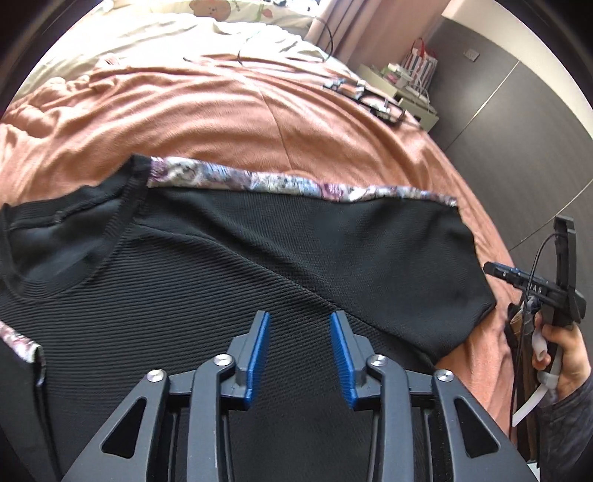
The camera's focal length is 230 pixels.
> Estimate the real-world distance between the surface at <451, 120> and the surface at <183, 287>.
Approx. 153.2cm.
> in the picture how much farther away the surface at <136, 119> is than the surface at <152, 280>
Approx. 2.6cm.
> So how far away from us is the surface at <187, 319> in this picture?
Approx. 12.7cm.
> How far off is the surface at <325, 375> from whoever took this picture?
Approx. 13.6cm.
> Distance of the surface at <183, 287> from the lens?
Approx. 13.6cm.
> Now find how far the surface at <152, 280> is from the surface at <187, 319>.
Approx. 3.8cm.
